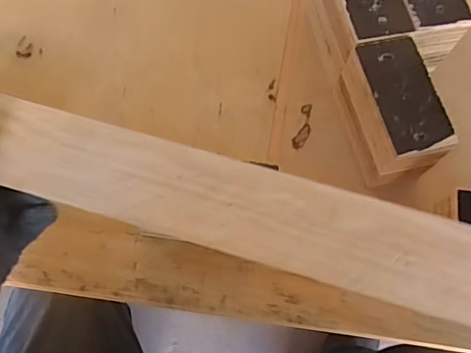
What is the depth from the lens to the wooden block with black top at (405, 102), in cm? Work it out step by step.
Edge pixels: (365, 42), (415, 170)
Real span parallel to the image plane ≈ 13.7 cm
Apparent span = √((415 - 365)² + (170 - 42)²) = 137 px
Focal length ≈ 480 px
Depth = focal length · real span / apparent span = 480 · 13.7 / 137 = 48.0 cm
